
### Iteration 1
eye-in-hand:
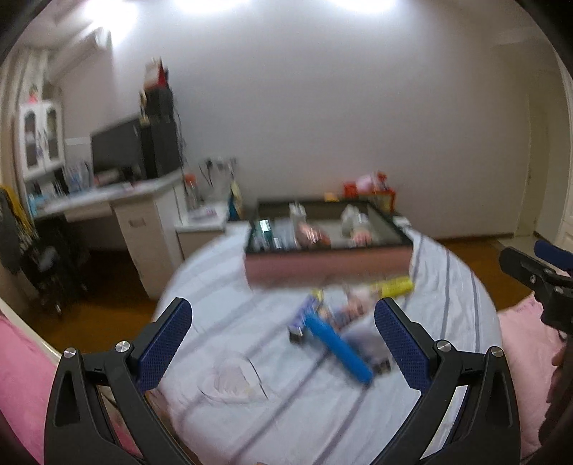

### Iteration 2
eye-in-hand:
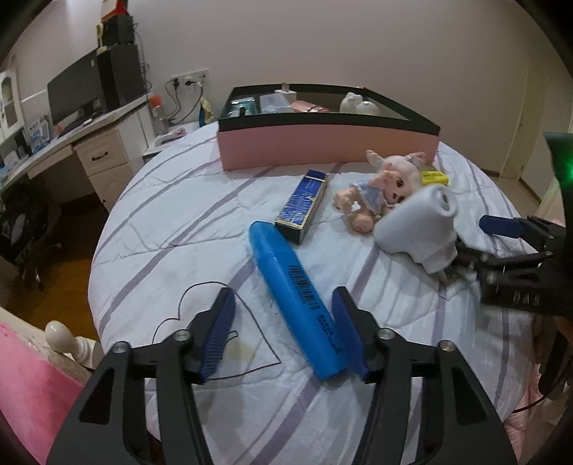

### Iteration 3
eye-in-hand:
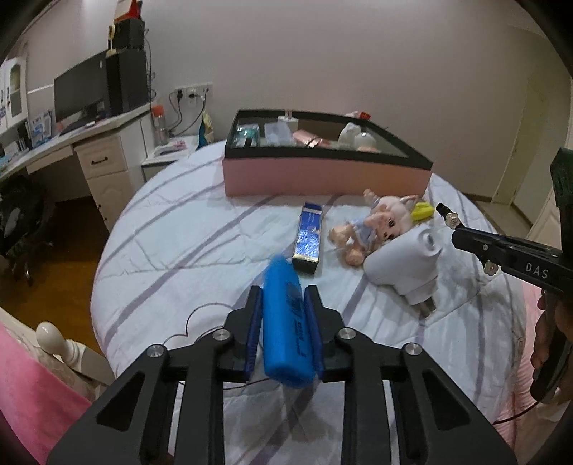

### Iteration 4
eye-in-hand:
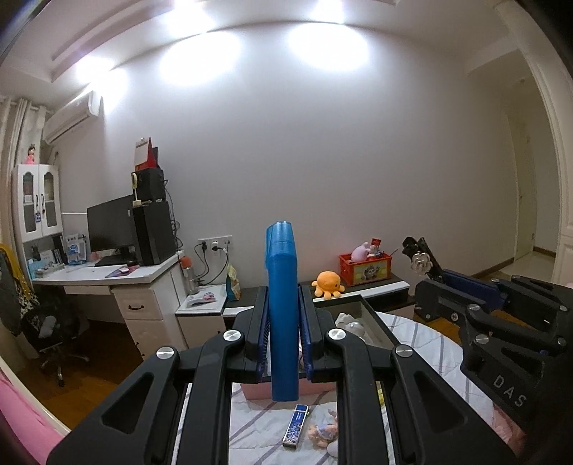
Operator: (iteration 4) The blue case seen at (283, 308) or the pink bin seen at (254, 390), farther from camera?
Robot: the pink bin
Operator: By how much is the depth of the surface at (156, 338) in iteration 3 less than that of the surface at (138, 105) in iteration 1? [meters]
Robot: 1.040 m
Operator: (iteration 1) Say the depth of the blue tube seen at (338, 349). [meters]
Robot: approximately 0.197 m
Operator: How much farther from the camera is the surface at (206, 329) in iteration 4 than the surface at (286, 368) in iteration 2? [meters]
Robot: 1.058 m
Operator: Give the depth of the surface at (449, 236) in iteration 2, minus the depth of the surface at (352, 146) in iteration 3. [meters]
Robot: -0.233 m
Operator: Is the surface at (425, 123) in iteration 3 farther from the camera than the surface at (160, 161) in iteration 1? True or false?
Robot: true
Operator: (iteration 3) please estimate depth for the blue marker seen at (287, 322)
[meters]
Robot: approximately 0.086 m
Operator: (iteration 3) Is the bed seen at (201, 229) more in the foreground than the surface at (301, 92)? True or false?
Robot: true
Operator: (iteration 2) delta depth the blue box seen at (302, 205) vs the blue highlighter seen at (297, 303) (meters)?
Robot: approximately 0.056 m
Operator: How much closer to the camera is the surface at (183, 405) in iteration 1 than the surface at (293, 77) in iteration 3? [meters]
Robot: 0.930 m
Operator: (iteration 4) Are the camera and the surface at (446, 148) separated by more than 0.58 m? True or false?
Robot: true
